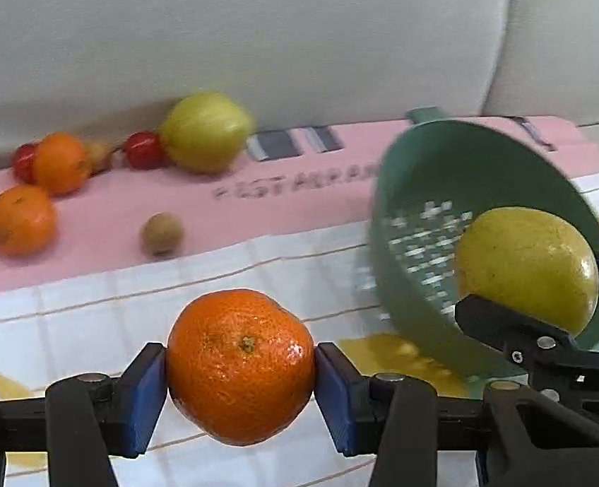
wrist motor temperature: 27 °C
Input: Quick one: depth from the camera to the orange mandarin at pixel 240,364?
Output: 0.131 metres
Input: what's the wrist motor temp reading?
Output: The wrist motor is at 27 °C.
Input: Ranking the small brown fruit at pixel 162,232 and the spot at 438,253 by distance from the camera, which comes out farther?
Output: The spot at 438,253
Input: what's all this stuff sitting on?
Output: A patterned cloth
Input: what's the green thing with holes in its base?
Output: A colander
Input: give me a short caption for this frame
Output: Gripper picking fruit
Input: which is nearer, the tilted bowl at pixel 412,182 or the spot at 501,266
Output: The spot at 501,266
